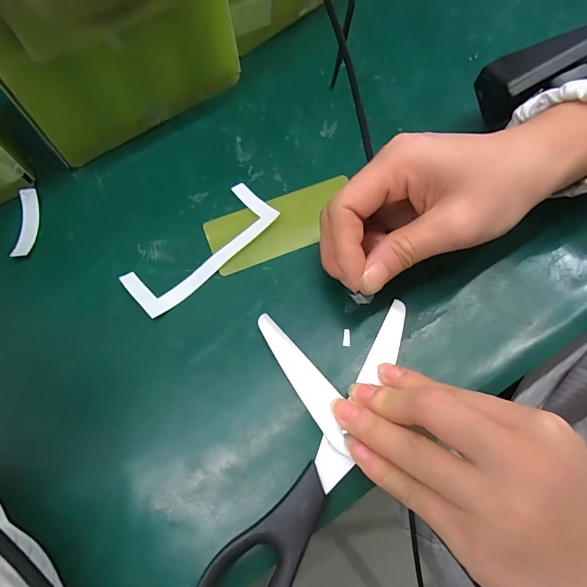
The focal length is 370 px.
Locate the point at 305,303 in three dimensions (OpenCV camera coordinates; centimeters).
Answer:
(0.7, 0.6, 21.2)

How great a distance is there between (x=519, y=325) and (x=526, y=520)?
4.44 inches

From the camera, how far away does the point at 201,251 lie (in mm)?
229

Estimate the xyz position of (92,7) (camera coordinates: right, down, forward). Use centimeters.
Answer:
(-9.8, -13.8, 19.4)

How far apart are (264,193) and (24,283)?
153mm

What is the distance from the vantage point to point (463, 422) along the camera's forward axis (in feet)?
0.44

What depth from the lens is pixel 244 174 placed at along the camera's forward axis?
0.25m

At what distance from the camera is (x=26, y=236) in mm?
236

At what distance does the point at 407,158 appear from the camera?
16.4 centimetres

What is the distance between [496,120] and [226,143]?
0.577 ft

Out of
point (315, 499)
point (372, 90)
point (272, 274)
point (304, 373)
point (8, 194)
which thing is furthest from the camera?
point (372, 90)

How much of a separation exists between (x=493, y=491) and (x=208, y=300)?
0.536 ft

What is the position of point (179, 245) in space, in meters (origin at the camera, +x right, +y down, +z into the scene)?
(-0.070, -0.028, 0.233)

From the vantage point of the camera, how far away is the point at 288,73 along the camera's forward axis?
0.28 m

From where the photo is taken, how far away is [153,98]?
10.31 inches

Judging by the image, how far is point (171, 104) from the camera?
0.888 ft

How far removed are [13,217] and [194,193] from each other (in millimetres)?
115

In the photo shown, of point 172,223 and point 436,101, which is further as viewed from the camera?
point 436,101

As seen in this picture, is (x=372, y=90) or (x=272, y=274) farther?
(x=372, y=90)

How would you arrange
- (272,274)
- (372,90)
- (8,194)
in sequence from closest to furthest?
(272,274) → (8,194) → (372,90)

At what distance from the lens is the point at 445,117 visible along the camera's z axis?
0.27m

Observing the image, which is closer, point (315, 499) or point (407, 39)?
point (315, 499)

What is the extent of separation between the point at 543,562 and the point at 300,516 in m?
0.09
